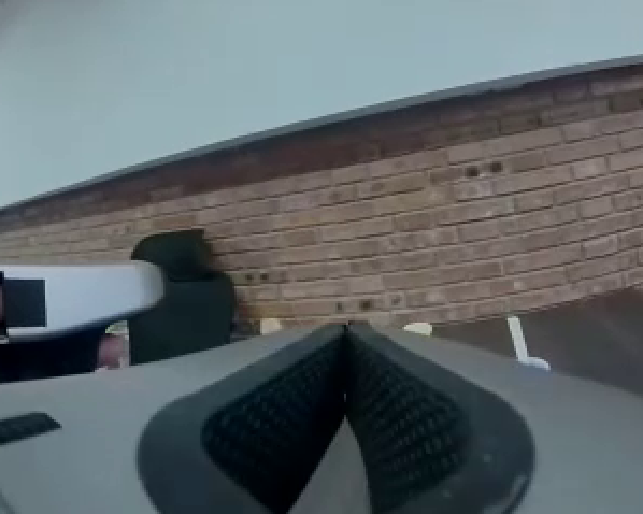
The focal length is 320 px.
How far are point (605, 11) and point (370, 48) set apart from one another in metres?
0.669

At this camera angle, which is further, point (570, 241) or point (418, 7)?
point (570, 241)

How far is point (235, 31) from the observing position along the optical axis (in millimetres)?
840

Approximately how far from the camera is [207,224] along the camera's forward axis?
45.01 inches

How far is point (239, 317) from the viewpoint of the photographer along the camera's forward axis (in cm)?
116.6

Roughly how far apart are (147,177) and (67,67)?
0.709m

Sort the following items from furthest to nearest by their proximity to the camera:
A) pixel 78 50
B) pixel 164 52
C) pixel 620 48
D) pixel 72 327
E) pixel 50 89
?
pixel 50 89, pixel 78 50, pixel 164 52, pixel 620 48, pixel 72 327

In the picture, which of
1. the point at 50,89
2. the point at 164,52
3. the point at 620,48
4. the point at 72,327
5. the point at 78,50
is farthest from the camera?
the point at 50,89

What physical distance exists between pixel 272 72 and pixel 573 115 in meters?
0.896

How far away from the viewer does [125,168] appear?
107.8 centimetres

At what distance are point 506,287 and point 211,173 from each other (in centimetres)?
101.7

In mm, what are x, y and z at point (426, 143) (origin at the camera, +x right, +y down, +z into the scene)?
(303, -317, 857)

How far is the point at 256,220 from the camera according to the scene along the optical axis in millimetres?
1075

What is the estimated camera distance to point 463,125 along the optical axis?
81.4 centimetres

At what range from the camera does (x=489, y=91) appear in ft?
2.517

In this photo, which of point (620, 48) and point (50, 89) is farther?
point (50, 89)

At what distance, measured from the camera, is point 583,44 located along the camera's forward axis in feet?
1.812

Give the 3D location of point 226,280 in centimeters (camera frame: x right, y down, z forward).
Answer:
(-29.3, 7.9, 103.0)

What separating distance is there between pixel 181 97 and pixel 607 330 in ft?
4.497

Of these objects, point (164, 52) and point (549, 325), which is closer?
point (549, 325)

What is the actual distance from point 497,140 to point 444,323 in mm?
552

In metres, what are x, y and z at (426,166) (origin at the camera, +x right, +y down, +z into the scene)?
(0.302, -0.249, 0.872)

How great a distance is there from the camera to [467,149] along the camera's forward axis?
2.708ft
